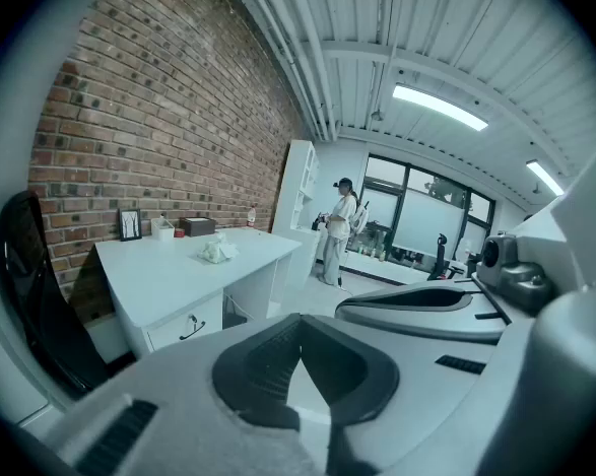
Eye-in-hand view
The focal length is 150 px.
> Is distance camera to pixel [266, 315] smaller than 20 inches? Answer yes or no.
No.
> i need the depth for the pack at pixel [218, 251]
22.4 inches from the camera.
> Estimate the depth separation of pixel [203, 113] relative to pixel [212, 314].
Around 7.0 inches deeper.
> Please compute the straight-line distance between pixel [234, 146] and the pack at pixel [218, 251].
The distance is about 35.9 inches.
